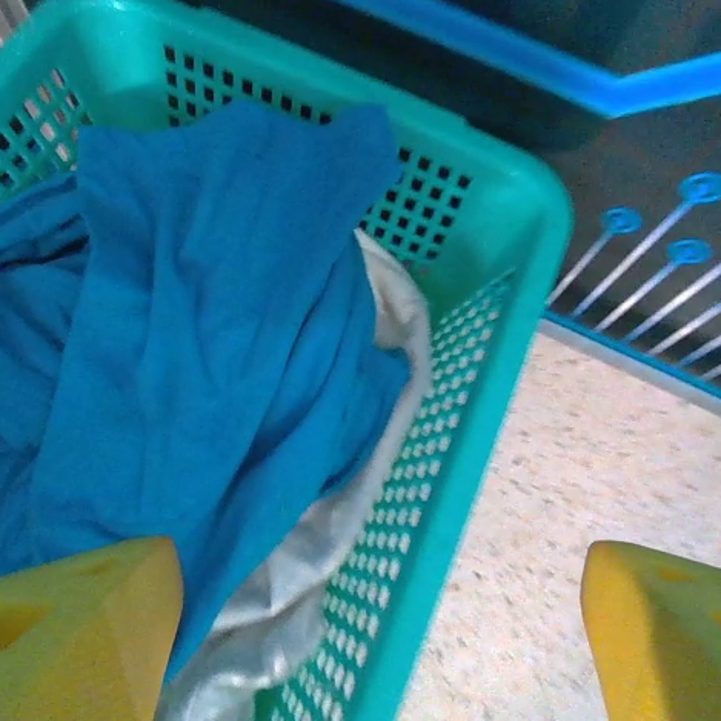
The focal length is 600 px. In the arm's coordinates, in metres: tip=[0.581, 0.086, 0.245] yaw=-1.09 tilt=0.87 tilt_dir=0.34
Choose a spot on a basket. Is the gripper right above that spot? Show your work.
Basket: pixel (524, 214)
Where the gripper would land: (315, 583)
Error right in the image ≈ 0.086 m
Error up in the image ≈ 0.161 m
Image right, in the arm's axes = (cos(yaw), sin(yaw)) = (cos(-1.09), sin(-1.09)) = (0.462, -0.887)
Image up, in the arm's axes = (-sin(yaw), cos(yaw)) = (0.887, 0.462)
Move = error right × image right + error up × image up = 0.086 × (0.462, -0.887) + 0.161 × (0.887, 0.462) = (0.183, -0.002) m
Target = tip + move = (0.581, 0.086) + (0.183, -0.002) = (0.764, 0.084) m
Length of the move = √(0.183² + (-0.002)²) = 0.183 m
Lined up (within 0.02 m)? 0.183 ≥ 0.02, so no
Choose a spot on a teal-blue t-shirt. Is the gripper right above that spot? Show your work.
Teal-blue t-shirt: pixel (188, 369)
Where the gripper would land: (315, 583)
Error right in the image ≈ -0.056 m
Error up in the image ≈ 0.078 m
Image right, in the arm's axes = (cos(yaw), sin(yaw)) = (cos(-1.09), sin(-1.09)) = (0.462, -0.887)
Image up, in the arm's axes = (-sin(yaw), cos(yaw)) = (0.887, 0.462)
Move = error right × image right + error up × image up = -0.056 × (0.462, -0.887) + 0.078 × (0.887, 0.462) = (0.043, 0.086) m
Target = tip + move = (0.581, 0.086) + (0.043, 0.086) = (0.624, 0.172) m
Length of the move = √(0.043² + 0.086²) = 0.096 m
Lined up (within 0.02 m)? 0.096 ≥ 0.02, so no
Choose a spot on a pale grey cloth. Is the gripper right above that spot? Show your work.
Pale grey cloth: pixel (412, 325)
Where the gripper would land: (315, 583)
Error right in the image ≈ 0.043 m
Error up in the image ≈ 0.124 m
Image right, in the arm's axes = (cos(yaw), sin(yaw)) = (cos(-1.09), sin(-1.09)) = (0.462, -0.887)
Image up, in the arm's axes = (-sin(yaw), cos(yaw)) = (0.887, 0.462)
Move = error right × image right + error up × image up = 0.043 × (0.462, -0.887) + 0.124 × (0.887, 0.462) = (0.130, 0.019) m
Target = tip + move = (0.581, 0.086) + (0.130, 0.019) = (0.711, 0.105) m
Length of the move = √(0.130² + 0.019²) = 0.131 m
Lined up (within 0.02 m)? 0.131 ≥ 0.02, so no
